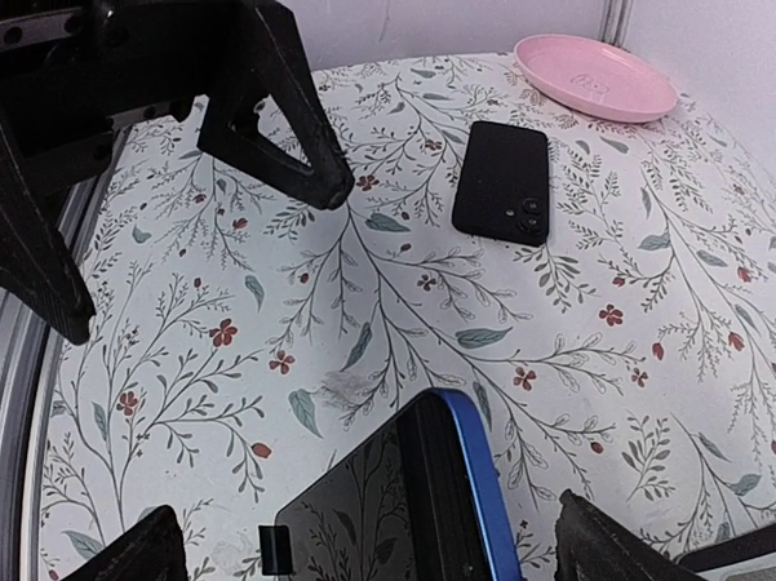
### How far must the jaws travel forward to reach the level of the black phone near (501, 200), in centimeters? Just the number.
24.9

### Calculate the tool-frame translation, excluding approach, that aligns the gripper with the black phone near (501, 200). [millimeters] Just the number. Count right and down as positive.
[101, -27]

